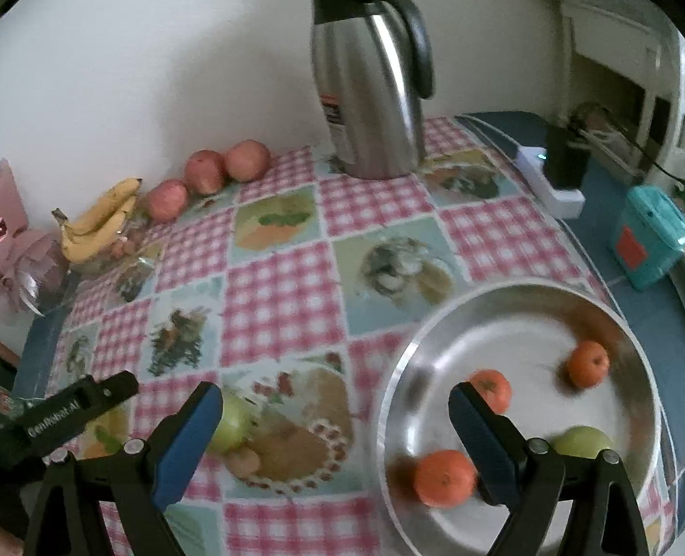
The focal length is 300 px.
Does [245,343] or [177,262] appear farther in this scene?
[177,262]

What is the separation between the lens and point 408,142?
0.333 meters

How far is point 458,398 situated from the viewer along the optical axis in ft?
0.319

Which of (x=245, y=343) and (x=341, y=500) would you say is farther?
(x=245, y=343)

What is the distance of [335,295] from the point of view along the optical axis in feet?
0.885

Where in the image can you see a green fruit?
(582, 442)

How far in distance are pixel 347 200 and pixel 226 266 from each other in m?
0.165

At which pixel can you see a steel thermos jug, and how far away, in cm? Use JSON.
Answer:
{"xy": [368, 80], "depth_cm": 26.9}

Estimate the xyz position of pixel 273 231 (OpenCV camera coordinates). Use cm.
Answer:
(-8.2, -5.6, 34.2)

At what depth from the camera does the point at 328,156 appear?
43.3cm

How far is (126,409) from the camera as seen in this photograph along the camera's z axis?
24.0 cm

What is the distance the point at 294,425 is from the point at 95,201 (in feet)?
1.952

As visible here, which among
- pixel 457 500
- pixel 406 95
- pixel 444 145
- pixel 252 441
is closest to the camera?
pixel 457 500

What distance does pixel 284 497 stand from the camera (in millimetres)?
170

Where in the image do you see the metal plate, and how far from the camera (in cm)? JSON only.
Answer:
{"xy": [431, 339], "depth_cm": 19.9}

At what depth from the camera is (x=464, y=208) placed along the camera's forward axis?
0.987ft

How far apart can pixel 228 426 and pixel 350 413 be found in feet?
0.304

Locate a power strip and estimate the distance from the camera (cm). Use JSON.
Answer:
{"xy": [565, 203], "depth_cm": 25.3}

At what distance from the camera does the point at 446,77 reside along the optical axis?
39.7cm

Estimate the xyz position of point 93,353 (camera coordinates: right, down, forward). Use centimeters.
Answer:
(-36.2, 10.0, 30.4)

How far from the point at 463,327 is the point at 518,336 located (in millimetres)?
50
